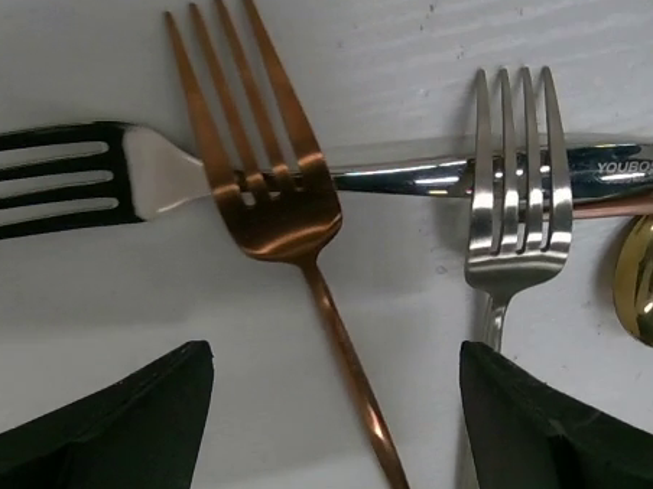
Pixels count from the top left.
Q1. Figure out the distance from the fingertips to the copper fork at (266, 191). (in cm) Round it. Reply in plain English.
A1. Distance from the claw tips to the copper fork at (266, 191) is estimated at 5 cm.

Q2. Does the silver fork at (517, 212) lie on the left-hand or right-hand side of the gripper? Reply in plain English.
A2. In this image, the silver fork at (517, 212) sits on the gripper's right.

